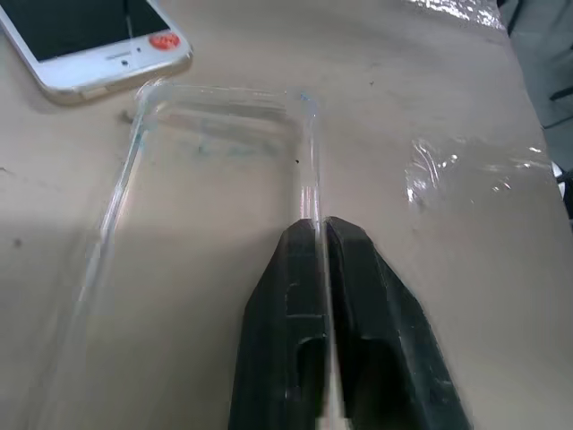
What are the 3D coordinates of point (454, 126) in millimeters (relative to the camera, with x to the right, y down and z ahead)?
(73, -39, 154)

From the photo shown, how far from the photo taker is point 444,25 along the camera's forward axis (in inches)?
7.86

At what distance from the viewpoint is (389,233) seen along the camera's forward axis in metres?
0.116

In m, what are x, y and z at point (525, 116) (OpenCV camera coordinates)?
(0.117, -0.049, 0.171)

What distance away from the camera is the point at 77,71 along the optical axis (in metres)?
0.121

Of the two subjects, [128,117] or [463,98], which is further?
[463,98]

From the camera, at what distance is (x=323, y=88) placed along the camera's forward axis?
0.146m

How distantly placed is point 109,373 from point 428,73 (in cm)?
17.7

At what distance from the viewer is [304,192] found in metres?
0.119

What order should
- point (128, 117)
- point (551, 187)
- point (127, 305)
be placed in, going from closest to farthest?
point (127, 305)
point (128, 117)
point (551, 187)

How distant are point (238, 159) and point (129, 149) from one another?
0.117 feet

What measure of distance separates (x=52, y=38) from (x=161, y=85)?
0.042 metres

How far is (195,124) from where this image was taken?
12.6 centimetres

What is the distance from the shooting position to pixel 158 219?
0.104 meters

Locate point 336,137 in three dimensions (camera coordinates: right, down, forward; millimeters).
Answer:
(19, -30, 134)

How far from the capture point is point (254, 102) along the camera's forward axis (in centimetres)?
13.6

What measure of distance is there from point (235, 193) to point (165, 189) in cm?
2.2

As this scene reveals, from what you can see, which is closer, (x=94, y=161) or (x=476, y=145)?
(x=94, y=161)

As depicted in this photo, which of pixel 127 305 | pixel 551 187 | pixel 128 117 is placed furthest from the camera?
pixel 551 187

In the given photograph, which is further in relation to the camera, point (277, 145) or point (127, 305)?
point (277, 145)

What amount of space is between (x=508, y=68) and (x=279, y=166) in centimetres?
15.6

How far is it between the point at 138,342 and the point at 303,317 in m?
0.049

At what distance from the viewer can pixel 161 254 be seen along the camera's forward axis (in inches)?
3.88
